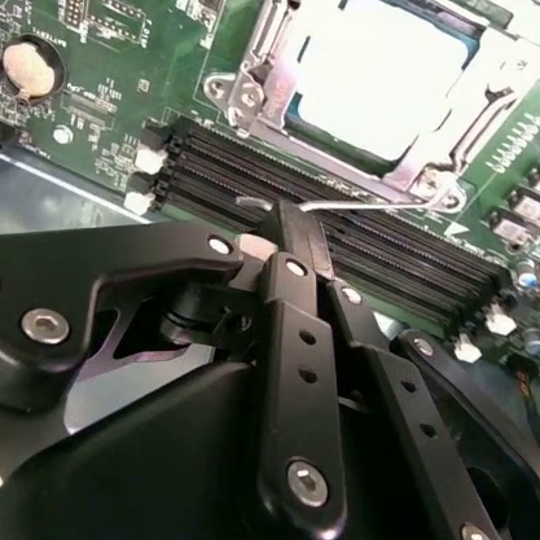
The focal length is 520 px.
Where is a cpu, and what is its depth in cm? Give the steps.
Location: (383, 67)
Edge pixels: (344, 140), (408, 13)
Apparent span = √((408 − 344)² + (140 − 13)²) = 142 px
Physical span ≈ 4.3 cm
Distance from the camera = focal length × physical span / apparent span = 520 × 4.3 / 142 = 15.7 cm
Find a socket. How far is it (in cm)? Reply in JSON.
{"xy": [242, 87], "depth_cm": 17.4}
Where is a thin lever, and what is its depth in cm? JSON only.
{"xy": [373, 205], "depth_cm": 19.4}
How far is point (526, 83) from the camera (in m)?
0.155
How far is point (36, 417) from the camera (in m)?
0.072
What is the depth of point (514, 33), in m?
0.149
